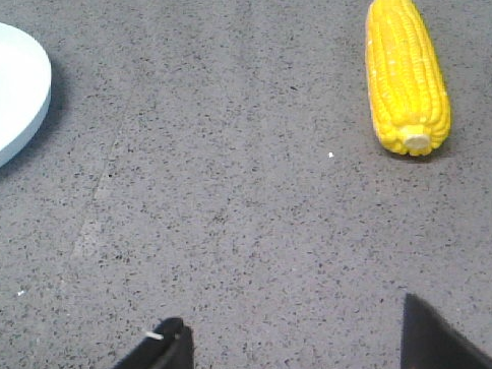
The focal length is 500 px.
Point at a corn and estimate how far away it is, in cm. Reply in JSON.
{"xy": [408, 96], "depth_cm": 32.6}
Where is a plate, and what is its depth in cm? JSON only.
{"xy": [10, 72], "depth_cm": 39.1}
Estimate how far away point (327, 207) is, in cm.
32.7
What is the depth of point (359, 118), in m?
0.376
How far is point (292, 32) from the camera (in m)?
0.436
